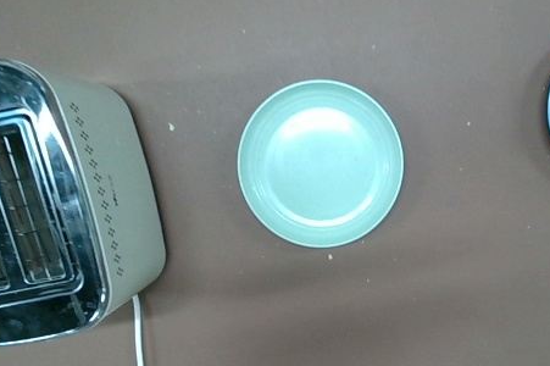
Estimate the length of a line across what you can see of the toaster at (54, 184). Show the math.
Real size ≈ 24.0 cm
Edges: (54, 73), (54, 336)
Apparent size = 336 - 73 = 263 px
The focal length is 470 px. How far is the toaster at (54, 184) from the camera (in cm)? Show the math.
Distance from the camera = focal length · real size / apparent size = 470 · 24.0 / 263 = 42.9 cm
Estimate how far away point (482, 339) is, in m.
0.641
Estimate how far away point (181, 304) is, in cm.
62.3
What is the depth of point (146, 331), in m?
0.628
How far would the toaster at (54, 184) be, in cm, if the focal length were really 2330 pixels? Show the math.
Distance from the camera = focal length · real size / apparent size = 2330 · 24.0 / 263 = 212.6 cm
